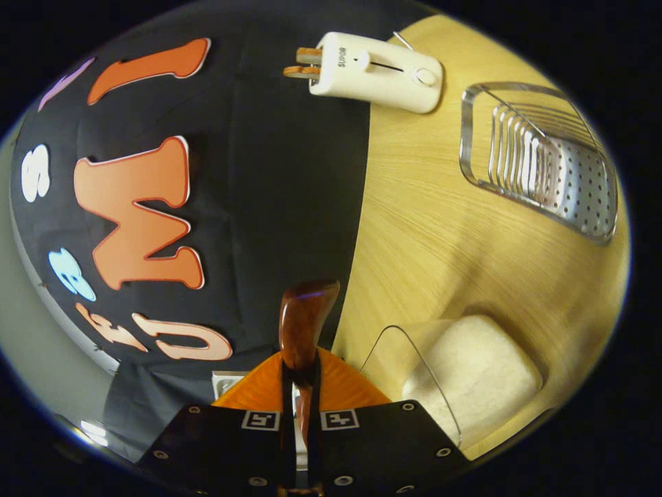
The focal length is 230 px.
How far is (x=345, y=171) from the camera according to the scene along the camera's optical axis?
1.495 feet

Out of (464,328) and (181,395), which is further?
(181,395)

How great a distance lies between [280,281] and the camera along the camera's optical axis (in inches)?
20.17

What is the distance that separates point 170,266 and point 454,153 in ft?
1.873

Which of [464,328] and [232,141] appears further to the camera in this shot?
[232,141]

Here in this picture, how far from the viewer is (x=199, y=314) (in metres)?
0.477

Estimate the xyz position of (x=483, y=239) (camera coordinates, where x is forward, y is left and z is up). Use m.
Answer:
(0.214, -0.180, 0.013)

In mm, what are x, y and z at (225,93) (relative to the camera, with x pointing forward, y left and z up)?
(278, 179, 332)

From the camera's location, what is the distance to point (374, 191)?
460mm

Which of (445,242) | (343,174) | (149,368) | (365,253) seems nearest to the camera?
(445,242)

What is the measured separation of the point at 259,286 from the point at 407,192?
1.287ft

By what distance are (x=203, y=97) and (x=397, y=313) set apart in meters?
0.598

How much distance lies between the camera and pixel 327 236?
1.682ft

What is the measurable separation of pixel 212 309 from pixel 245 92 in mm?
567

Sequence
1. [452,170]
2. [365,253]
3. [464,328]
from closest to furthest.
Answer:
1. [464,328]
2. [452,170]
3. [365,253]

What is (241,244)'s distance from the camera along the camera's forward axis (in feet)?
1.425

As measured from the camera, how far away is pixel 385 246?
44.5 centimetres

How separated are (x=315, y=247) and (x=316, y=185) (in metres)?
0.161

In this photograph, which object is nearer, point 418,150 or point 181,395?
point 418,150

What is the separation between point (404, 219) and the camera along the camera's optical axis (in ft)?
1.235

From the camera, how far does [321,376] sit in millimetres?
99

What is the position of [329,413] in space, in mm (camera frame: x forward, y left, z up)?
(64, -3, -73)

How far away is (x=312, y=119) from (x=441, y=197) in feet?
0.968
